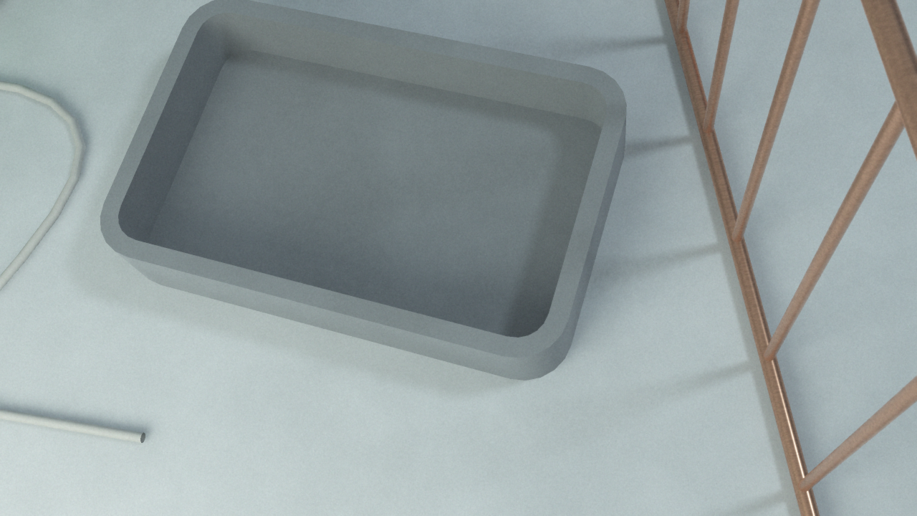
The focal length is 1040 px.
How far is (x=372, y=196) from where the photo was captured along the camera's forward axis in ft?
1.343

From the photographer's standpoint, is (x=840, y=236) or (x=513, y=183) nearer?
(x=840, y=236)

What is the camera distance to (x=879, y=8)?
0.198 meters

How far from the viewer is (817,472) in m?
0.315

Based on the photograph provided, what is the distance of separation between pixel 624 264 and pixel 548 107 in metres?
0.070

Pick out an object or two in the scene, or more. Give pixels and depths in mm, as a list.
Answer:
- tray [374, 183]: 411 mm

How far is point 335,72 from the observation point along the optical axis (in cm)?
43.2

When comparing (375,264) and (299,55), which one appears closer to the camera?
(375,264)

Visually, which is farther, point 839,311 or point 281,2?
point 281,2

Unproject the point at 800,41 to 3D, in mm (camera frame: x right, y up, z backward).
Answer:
(84, 53, -256)

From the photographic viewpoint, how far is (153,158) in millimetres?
405

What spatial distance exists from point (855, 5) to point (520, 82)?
0.140 metres

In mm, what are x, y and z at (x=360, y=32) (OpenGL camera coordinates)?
(-38, 88, -404)

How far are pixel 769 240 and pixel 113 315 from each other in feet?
0.833

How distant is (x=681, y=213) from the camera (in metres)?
0.393

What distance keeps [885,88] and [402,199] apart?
191 millimetres

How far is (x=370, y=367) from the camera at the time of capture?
387mm

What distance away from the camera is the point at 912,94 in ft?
0.626
